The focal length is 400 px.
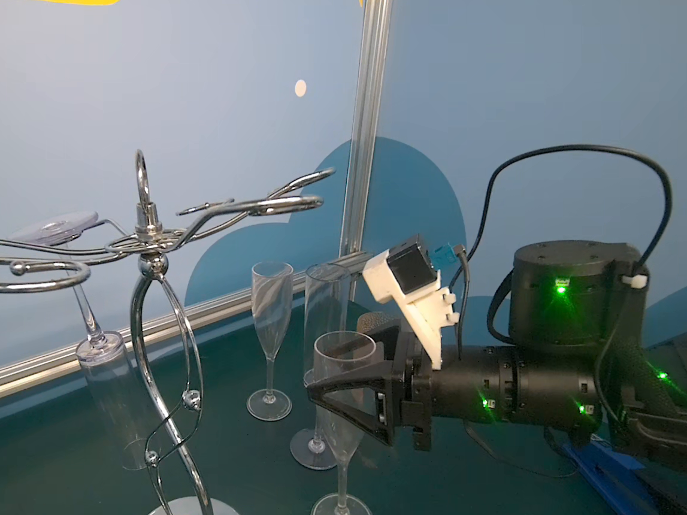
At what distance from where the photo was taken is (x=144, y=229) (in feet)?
0.74

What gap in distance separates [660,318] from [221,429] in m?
0.63

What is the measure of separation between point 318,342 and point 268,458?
21.9 cm

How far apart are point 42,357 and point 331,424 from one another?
0.43 m

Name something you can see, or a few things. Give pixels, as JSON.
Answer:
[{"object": "wine glass", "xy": [341, 448]}]

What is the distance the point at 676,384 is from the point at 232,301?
0.57 m

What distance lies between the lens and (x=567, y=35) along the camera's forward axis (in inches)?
27.12

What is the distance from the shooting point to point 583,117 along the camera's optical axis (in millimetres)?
691

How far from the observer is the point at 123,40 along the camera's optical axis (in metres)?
0.52

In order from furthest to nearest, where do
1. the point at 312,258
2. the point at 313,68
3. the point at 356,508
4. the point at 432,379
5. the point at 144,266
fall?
the point at 312,258
the point at 313,68
the point at 356,508
the point at 432,379
the point at 144,266

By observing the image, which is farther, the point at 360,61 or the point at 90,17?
the point at 360,61

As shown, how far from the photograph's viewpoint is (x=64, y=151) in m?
0.48

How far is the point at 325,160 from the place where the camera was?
87.3 cm

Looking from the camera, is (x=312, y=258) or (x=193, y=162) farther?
(x=312, y=258)

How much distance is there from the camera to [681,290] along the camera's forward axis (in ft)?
2.13

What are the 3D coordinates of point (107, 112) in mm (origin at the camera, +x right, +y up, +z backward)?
(-318, 183, -518)

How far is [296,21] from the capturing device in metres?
0.73

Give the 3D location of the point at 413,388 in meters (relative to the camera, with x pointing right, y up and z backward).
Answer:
(0.050, -0.093, -0.311)
